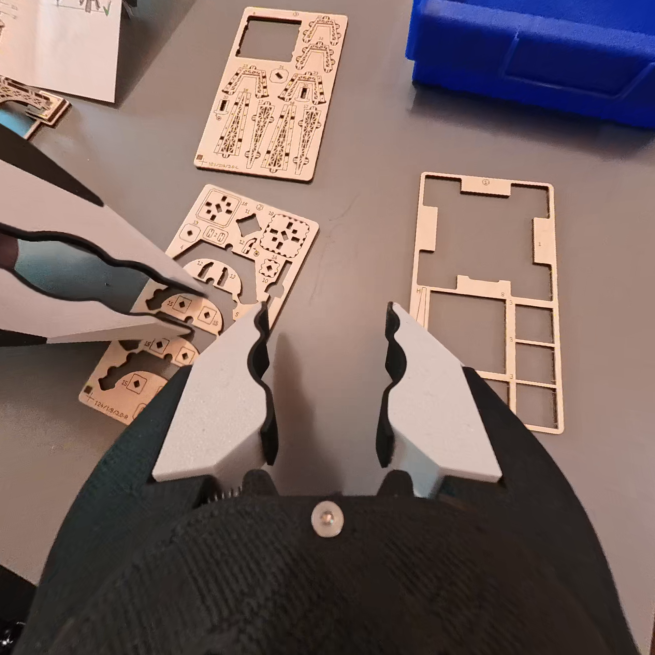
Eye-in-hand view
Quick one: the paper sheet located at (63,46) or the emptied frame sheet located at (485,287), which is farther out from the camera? The paper sheet, I'd say.
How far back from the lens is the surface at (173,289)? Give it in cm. The camera is 18.3 centimeters from the surface at (173,289).
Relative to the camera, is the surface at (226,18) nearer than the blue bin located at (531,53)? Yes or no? no
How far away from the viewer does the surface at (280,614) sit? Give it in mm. That's 39 millimeters.
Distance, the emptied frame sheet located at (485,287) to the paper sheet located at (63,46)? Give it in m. Around 0.369 meters.
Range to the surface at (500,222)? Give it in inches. Roughly 7.4 inches.
